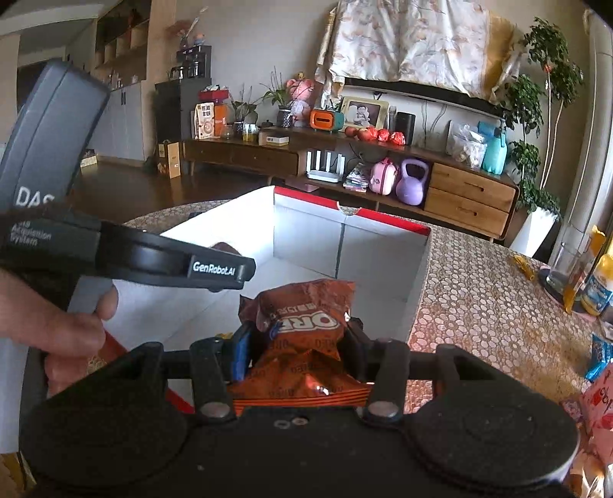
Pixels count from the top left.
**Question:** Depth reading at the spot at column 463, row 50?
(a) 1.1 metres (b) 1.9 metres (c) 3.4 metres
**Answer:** a

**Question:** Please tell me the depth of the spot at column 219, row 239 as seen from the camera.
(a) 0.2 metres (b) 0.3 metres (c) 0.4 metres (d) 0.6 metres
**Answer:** b

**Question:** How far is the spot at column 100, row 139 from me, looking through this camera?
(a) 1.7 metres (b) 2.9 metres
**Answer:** b

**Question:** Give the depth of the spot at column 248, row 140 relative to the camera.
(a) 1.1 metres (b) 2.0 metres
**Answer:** b

